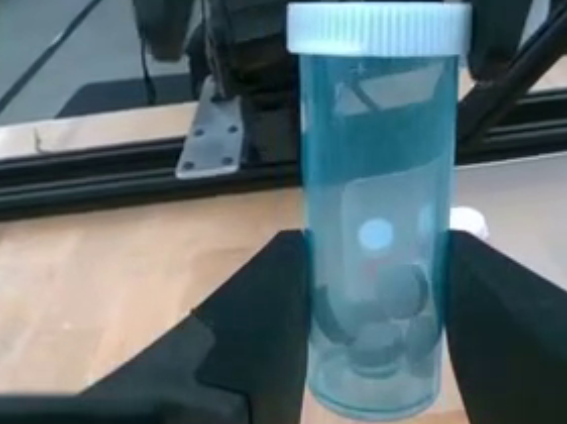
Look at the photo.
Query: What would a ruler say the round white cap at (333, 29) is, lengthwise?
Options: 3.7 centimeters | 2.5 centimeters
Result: 2.5 centimeters
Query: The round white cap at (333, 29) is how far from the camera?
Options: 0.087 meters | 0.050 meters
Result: 0.087 meters
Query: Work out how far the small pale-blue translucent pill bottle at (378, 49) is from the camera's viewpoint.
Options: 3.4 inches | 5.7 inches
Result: 3.4 inches
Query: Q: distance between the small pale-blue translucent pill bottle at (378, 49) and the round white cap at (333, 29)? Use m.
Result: 0.007 meters
